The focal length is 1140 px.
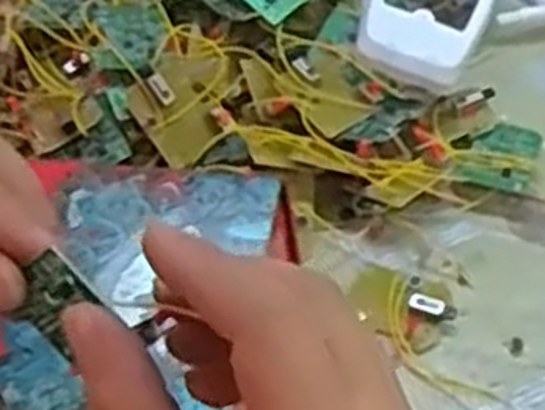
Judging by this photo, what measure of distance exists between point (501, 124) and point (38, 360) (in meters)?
0.250

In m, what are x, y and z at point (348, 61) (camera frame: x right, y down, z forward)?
(0.035, -0.067, 0.531)

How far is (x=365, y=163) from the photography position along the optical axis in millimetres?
502

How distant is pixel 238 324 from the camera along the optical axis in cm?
24.4

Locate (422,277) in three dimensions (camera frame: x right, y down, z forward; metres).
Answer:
(0.064, 0.031, 0.491)

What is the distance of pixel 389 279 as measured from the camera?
0.487 m

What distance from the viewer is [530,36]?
56.3 centimetres

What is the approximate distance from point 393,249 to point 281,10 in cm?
12.7

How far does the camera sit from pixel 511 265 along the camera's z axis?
49.2 cm

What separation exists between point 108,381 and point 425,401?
8.83 inches

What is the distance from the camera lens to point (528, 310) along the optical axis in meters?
0.479

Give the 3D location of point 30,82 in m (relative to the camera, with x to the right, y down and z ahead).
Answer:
(-0.114, -0.058, 0.545)

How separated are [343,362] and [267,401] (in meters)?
0.019

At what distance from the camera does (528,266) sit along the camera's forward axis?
0.491 meters

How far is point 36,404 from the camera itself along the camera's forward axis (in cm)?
37.0

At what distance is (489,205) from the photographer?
50.4cm

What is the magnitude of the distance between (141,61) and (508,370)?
20.9 cm
